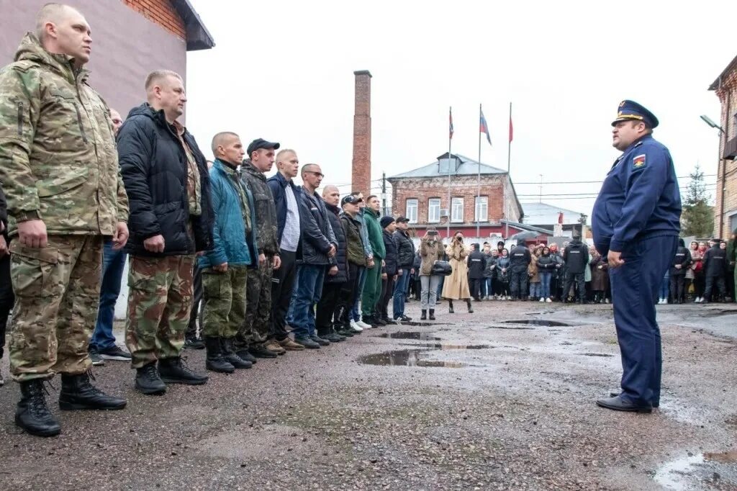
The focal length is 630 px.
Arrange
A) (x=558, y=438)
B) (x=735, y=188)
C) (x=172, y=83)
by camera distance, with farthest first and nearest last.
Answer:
1. (x=735, y=188)
2. (x=172, y=83)
3. (x=558, y=438)

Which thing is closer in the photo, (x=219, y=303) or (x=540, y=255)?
(x=219, y=303)

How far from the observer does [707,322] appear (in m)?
11.5

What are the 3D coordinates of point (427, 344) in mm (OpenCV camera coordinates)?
(748, 1246, 7977)

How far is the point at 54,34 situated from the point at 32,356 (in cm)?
182

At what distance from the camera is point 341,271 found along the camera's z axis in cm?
824

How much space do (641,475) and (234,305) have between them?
367 cm

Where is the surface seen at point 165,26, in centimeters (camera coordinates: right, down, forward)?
(-498, -539, 1558)

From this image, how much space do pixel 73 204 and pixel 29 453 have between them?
1.33 m

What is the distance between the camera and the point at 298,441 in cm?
327

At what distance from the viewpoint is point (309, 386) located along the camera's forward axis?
15.5 ft

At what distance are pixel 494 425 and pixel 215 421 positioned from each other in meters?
1.61

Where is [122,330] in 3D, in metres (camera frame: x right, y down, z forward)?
(-3.49, 1.21, 8.99)

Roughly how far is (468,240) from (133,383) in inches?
1421

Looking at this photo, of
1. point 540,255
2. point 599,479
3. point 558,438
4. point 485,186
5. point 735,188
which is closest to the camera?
point 599,479

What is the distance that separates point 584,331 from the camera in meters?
10.2

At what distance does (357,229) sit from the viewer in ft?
30.1

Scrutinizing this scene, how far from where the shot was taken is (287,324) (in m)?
8.12

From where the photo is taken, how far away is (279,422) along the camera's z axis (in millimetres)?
3650

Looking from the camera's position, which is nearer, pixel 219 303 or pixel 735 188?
pixel 219 303

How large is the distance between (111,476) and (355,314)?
24.9 ft

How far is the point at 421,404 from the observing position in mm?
4121

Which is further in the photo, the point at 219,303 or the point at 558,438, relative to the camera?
the point at 219,303
